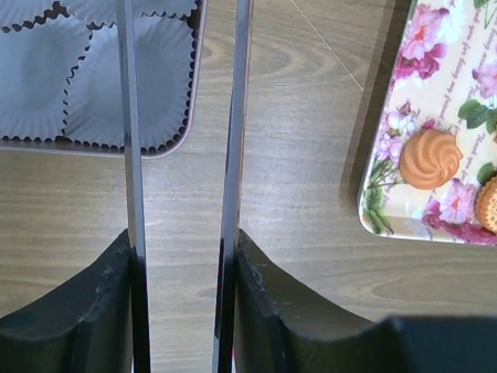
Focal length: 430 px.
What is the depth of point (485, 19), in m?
0.27
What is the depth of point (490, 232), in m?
0.32
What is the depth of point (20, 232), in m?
0.27
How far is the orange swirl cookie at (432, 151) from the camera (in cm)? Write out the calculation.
True size ≈ 3.9 cm
Edges: (423, 188), (437, 132)
Size in pixels = sqrt((437 - 423)^2 + (188 - 132)^2) = 58 px
Depth = focal length * true size / size in pixels = 430 * 3.9 / 58 = 28.9 cm
